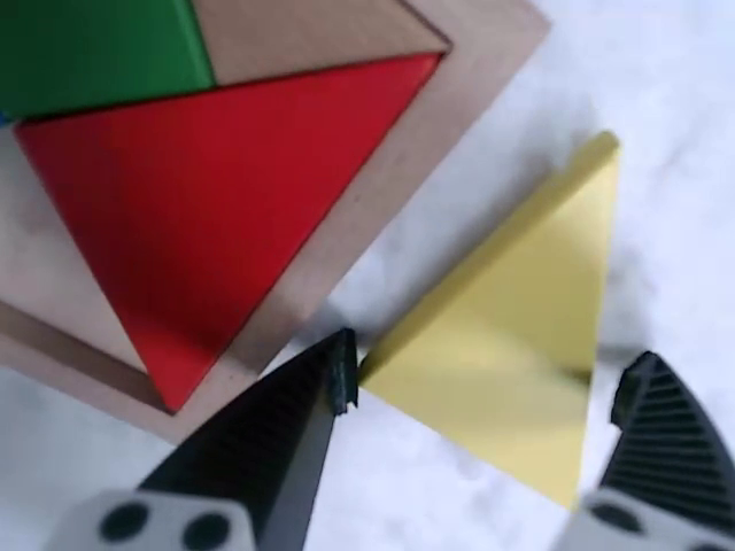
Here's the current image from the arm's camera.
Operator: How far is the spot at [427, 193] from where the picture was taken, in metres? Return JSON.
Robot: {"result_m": 0.096}
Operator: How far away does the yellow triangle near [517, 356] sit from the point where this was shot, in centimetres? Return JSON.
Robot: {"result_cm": 10.4}
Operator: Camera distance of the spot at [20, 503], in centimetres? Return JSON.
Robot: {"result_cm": 16.4}
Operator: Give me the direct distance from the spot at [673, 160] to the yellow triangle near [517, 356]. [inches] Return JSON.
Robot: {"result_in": 1.8}
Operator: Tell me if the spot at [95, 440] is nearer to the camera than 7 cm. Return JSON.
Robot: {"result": false}
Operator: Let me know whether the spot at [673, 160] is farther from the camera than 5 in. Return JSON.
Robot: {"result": false}
